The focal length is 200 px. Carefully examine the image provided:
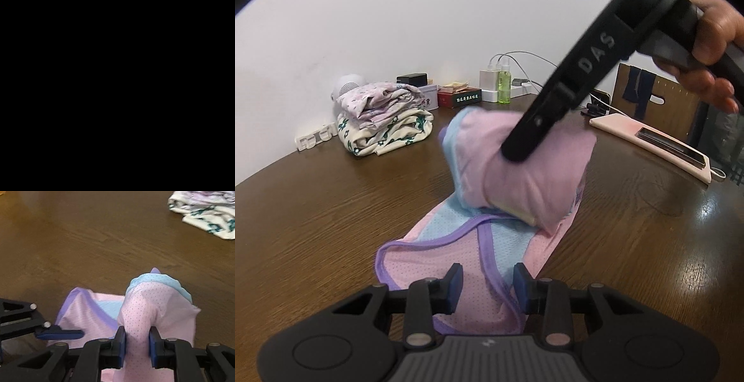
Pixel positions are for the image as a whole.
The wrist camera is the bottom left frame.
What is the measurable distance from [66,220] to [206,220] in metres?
0.266

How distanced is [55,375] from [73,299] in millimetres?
206

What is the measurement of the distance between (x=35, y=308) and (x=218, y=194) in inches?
12.28

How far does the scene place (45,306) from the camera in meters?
0.276

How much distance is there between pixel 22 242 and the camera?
353mm

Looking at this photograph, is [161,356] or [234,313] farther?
[234,313]

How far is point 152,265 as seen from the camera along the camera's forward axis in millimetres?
290

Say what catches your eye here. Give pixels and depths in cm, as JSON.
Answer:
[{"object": "garment", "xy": [138, 316], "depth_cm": 14.5}]

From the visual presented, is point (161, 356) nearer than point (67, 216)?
Yes

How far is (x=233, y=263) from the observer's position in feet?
0.903

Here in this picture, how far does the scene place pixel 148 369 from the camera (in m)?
0.126

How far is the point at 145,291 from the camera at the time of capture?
0.157 meters

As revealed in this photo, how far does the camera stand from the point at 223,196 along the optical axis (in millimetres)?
254

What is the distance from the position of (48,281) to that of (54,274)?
1.5 centimetres

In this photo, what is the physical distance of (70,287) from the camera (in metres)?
0.287

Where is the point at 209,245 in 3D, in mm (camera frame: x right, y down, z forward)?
(152, -69, 298)

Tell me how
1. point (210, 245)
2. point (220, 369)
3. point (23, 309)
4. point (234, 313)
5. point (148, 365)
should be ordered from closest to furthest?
point (220, 369) < point (148, 365) < point (23, 309) < point (234, 313) < point (210, 245)

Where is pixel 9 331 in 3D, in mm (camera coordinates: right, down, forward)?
(-117, 48, 185)
